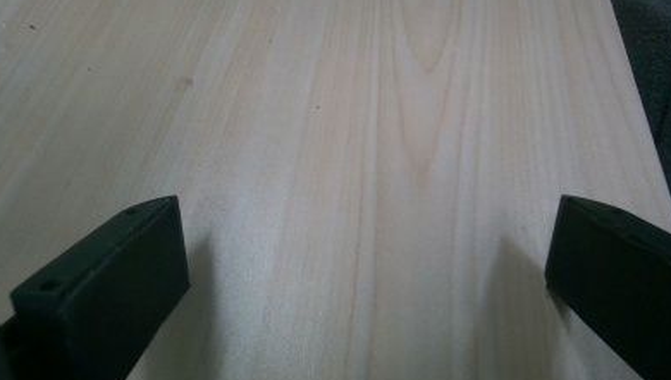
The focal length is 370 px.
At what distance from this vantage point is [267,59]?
131mm

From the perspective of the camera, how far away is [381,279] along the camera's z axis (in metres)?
0.098

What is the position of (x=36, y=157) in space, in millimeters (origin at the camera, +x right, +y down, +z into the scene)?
(-91, -10, 111)

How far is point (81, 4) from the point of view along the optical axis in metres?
0.142

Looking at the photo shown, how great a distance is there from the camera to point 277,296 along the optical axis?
0.095 m

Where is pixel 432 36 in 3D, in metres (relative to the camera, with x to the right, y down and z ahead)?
(0.036, -0.057, 0.138)

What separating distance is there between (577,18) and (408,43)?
0.068 m

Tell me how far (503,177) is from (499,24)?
0.067 metres

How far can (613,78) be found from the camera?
5.15 inches

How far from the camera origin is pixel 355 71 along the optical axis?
12.9cm

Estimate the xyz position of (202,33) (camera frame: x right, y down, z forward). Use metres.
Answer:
(-0.049, -0.058, 0.136)

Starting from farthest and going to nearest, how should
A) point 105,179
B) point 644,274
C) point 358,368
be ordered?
point 105,179, point 358,368, point 644,274

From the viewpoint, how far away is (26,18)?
13.8 centimetres

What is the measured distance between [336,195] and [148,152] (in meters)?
0.059

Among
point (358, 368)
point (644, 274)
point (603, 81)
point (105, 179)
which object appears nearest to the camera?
point (644, 274)

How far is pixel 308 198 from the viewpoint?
0.107 meters

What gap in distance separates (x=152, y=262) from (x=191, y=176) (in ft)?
0.147

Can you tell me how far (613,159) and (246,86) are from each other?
119 millimetres

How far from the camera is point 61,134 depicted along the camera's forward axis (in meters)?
0.115

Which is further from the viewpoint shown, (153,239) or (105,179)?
(105,179)

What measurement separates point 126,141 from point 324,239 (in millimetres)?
69

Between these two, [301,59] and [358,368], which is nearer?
[358,368]

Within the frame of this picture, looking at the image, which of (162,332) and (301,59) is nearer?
(162,332)
